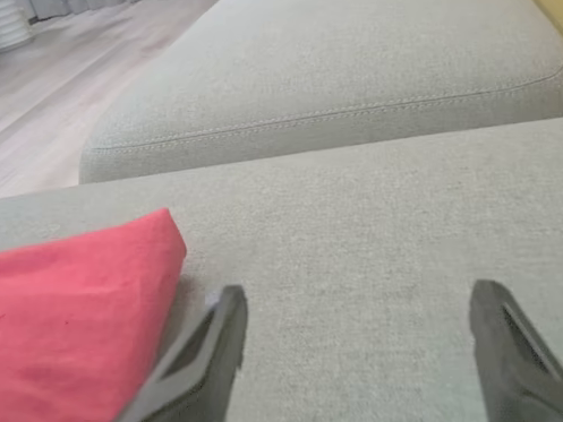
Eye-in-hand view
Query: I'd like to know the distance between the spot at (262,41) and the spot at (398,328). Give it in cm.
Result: 55.3 cm or so.
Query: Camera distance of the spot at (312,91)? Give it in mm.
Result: Looks like 573 mm.
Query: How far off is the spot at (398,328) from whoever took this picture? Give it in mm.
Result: It's about 205 mm away.
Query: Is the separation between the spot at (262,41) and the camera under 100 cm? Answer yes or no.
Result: yes
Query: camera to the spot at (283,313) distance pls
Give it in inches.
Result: Roughly 9.0 in.
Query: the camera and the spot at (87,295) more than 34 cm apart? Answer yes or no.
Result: no
